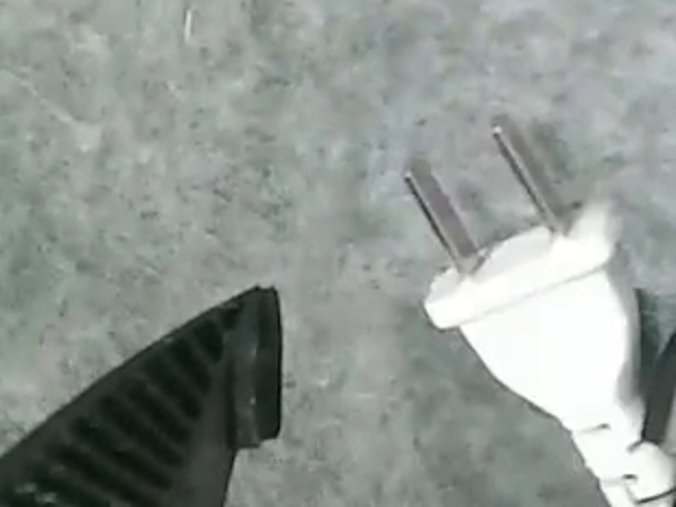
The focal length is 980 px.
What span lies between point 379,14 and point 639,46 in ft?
0.107

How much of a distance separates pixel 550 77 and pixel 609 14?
0.010 metres

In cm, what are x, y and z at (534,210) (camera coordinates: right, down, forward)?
(2.5, -0.5, 12.4)

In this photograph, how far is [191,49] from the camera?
0.456 ft

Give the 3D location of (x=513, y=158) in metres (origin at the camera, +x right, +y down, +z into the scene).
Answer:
(0.022, -0.012, 0.123)

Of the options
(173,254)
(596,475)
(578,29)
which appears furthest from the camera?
(173,254)

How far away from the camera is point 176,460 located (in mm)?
101

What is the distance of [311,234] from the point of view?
5.60 inches

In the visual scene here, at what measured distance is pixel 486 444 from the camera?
0.143 meters

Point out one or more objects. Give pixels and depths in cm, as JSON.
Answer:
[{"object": "white two-prong plug", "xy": [552, 304], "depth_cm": 12.6}]

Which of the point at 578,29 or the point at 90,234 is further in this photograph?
the point at 90,234

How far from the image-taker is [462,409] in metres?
0.142

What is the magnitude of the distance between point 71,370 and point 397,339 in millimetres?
67

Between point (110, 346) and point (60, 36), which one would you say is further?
point (110, 346)

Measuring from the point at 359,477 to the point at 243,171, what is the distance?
5.1cm

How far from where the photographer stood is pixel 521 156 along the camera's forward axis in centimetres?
12.2

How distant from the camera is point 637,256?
121 millimetres

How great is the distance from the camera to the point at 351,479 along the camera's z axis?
15.7cm
